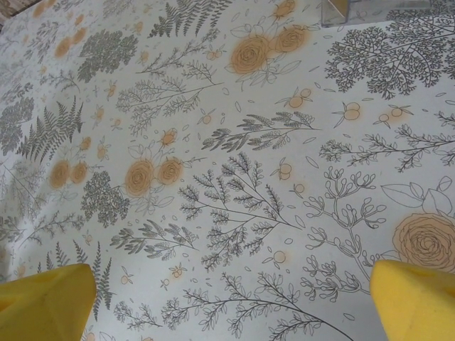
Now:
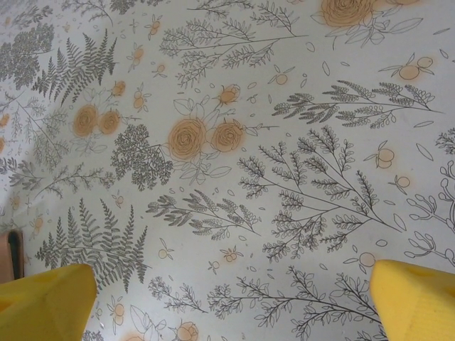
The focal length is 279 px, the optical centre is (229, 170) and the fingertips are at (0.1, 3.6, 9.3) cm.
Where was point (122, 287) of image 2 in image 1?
[93, 316]
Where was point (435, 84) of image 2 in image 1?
[314, 109]
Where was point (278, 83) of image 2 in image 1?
[204, 123]
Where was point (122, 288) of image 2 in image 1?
[92, 317]
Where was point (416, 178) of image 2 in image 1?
[308, 184]
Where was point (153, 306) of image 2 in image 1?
[118, 329]
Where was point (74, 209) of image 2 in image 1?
[51, 252]
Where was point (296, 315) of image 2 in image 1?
[230, 315]
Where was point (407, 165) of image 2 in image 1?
[300, 174]
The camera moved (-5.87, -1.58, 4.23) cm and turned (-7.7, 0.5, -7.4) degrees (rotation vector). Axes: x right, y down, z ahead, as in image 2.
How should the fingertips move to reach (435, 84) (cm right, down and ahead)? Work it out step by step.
In image 1: (314, 109)
Lens distortion: small
Corrected for the turn = (314, 109) rotated by (7.7, -0.5, 7.4) degrees = (324, 81)
Parallax in x = 324 − 435 = -111 px
Pixels from centre = 324 − 229 = 95 px
Depth = (focal length × move right − pixels from centre × move ahead) / parallax = (279 × (-5.87) − 95 × 4.23) / (-111) = (-1637.73 − 401.85) / (-111) = -2039.58 / (-111) = 18.4 cm
Right of the camera ≈ 13.8 cm
Down from the camera ≈ -5.7 cm
From the fingertips = (right, down, depth) − fingertips = (13.8, -5.7, 18.4) − (0.1, 3.6, 9.3) = (13.7, -9.3, 9.1) cm
Between the fingers? no
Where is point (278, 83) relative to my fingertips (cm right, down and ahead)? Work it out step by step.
In image 1: (204, 123)
Lens distortion: small
Corrected for the turn = (204, 123) rotated by (7.7, -0.5, 7.4) degrees = (210, 80)
Parallax in x = 210 − 278 = -68 px
Pixels from centre = 210 − 229 = -19 px
Depth = (focal length × move right − pixels from centre × move ahead) / parallax = (279 × (-5.87) − (-19) × 4.23) / (-68) = (-1637.73 − (-80.37)) / (-68) = -1557.36 / (-68) = 22.9 cm
Right of the camera = (x − centre x) × depth / focal length = (278 − 229) × 22.9 / 279 = 4.0 cm
Down from the camera = (y − centre y) × depth / focal length = (83 − 170) × 22.9 / 279 = -7.1 cm
From the fingertips = (right, down, depth) − fingertips = (4.0, -7.1, 22.9) − (0.1, 3.6, 9.3) = (3.9, -10.7, 13.6) cm
Between the fingers? no
